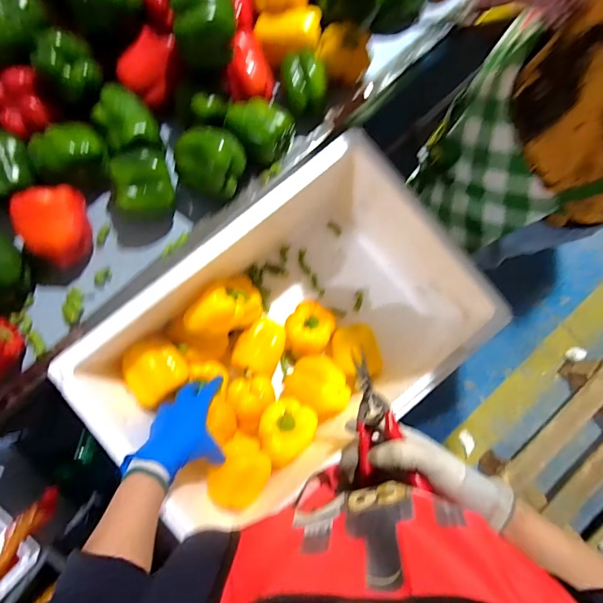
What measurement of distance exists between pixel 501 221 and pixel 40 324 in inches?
27.07

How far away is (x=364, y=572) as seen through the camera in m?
0.247

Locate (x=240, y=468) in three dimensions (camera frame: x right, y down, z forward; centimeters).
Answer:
(-8.9, 24.2, 54.9)

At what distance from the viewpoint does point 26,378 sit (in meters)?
0.540

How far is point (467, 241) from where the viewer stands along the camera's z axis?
61.6cm

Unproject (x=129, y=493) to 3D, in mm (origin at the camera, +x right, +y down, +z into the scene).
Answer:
(-183, 204, 402)

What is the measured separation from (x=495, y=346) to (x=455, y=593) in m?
1.258

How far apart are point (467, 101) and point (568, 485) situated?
121.6 centimetres

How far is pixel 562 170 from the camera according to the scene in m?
0.429

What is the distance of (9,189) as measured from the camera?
19.44 inches

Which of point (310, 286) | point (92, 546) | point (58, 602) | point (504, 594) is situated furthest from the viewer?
point (310, 286)

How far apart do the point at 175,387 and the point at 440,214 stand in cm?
52.0

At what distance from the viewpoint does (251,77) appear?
53.4 cm

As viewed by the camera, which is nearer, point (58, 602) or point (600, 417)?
point (58, 602)

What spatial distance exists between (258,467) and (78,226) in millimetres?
422

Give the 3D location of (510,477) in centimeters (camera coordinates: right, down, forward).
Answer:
(65.1, 54.9, 117.5)

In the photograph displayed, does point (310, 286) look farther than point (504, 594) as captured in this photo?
Yes

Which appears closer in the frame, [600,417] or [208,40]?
[208,40]

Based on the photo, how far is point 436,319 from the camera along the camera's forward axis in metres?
0.680

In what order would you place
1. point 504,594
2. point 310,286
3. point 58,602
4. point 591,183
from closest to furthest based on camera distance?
point 504,594 < point 58,602 < point 591,183 < point 310,286

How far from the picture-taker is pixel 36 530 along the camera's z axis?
1015 millimetres

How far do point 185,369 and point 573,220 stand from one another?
0.588m

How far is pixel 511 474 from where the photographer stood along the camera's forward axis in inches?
46.29
